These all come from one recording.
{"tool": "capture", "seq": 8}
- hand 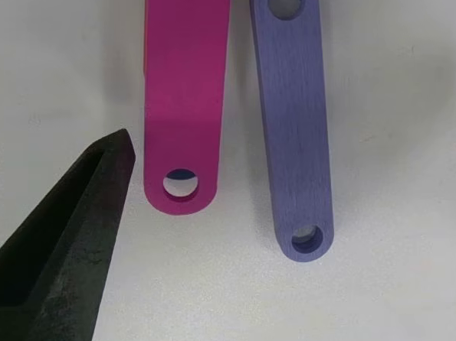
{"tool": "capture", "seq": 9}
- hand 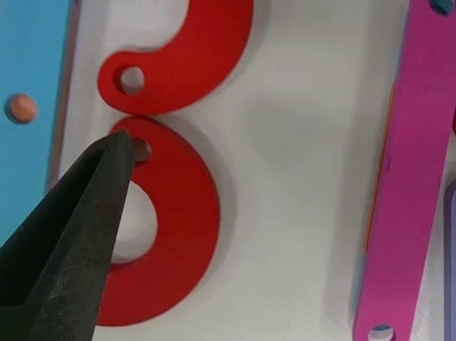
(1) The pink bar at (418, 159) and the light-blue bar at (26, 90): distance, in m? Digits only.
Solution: 0.123
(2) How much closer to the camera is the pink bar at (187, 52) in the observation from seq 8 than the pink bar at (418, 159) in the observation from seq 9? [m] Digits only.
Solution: 0.029
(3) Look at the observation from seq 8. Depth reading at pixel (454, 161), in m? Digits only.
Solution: 0.160
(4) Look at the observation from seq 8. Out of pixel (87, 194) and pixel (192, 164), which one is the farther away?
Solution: pixel (192, 164)
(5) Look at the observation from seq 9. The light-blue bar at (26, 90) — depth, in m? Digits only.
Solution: 0.158
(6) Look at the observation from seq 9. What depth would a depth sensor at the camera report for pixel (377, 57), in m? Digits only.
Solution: 0.161
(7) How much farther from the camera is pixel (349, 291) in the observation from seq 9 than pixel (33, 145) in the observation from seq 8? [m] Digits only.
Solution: 0.034
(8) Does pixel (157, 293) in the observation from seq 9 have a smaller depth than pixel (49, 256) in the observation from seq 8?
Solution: No
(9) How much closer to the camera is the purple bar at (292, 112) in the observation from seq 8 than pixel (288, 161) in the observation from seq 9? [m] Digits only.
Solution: 0.029
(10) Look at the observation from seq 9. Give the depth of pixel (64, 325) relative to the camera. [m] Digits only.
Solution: 0.085
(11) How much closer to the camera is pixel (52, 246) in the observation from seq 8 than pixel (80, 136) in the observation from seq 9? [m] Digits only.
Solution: 0.082
